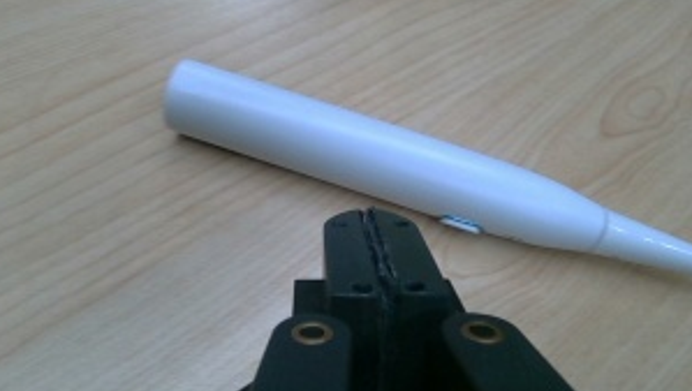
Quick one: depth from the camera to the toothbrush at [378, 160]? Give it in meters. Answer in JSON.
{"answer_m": 0.17}
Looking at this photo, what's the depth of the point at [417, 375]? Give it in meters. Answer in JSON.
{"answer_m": 0.08}
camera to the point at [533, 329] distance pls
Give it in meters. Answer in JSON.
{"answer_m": 0.16}
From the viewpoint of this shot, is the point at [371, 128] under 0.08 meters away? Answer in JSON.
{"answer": false}
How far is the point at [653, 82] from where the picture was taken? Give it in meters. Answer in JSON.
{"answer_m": 0.24}
